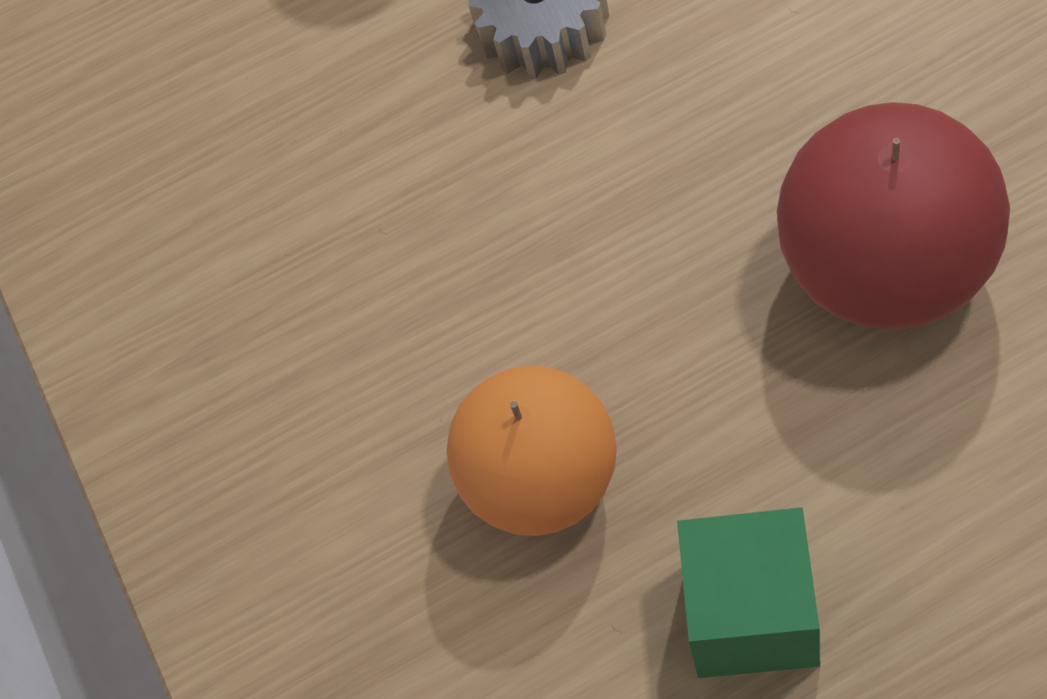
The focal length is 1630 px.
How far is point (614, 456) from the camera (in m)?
0.57
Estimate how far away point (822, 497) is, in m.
0.58
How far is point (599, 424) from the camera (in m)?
0.56
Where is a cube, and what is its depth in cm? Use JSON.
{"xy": [749, 593], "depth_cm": 52.4}
